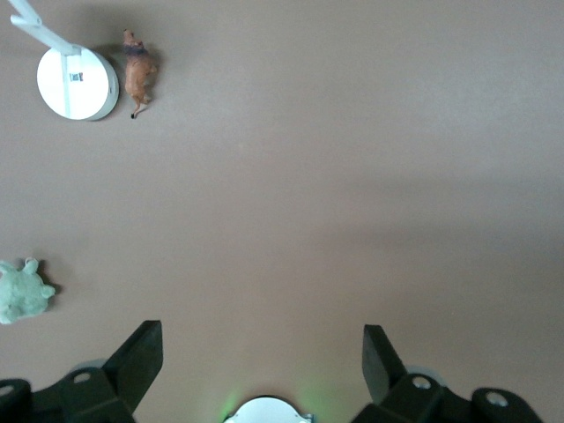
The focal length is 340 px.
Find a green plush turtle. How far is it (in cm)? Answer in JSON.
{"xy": [24, 294], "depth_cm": 62.8}
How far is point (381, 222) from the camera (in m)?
0.63
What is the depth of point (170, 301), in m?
0.67
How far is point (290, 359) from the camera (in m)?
0.70
